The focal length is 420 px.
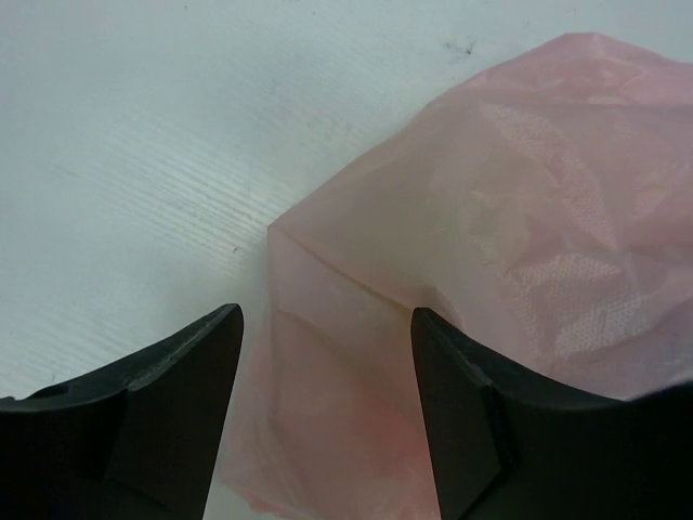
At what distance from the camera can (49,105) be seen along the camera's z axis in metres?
0.206

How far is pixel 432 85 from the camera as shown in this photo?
0.259 meters

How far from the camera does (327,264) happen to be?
0.227 metres

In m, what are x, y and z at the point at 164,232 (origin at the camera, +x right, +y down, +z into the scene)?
(-0.091, -0.018, 0.215)

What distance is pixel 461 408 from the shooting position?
0.308 feet

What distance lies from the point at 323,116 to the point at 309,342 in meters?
0.127

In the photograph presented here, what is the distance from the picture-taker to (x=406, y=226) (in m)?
0.229

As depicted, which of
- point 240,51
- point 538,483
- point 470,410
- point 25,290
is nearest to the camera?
point 538,483

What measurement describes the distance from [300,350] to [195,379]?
0.114m

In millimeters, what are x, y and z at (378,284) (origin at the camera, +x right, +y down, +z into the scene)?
(19, 9, 221)

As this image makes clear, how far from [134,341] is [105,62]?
0.143 meters

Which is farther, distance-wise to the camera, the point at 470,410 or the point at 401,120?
the point at 401,120

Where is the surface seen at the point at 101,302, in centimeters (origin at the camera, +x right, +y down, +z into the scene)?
(-11.8, 1.8, 20.7)

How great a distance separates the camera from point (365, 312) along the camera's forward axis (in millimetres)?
221

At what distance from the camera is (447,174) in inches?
9.24

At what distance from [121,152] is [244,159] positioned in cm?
6.1

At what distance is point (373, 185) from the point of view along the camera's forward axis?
23.4 centimetres

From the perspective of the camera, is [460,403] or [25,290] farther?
[25,290]

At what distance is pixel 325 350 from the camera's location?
224 mm

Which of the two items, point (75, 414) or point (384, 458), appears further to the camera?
point (384, 458)

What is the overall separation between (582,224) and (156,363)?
208mm

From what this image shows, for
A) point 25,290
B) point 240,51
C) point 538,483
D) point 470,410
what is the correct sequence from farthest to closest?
point 240,51, point 25,290, point 470,410, point 538,483

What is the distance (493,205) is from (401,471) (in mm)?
149
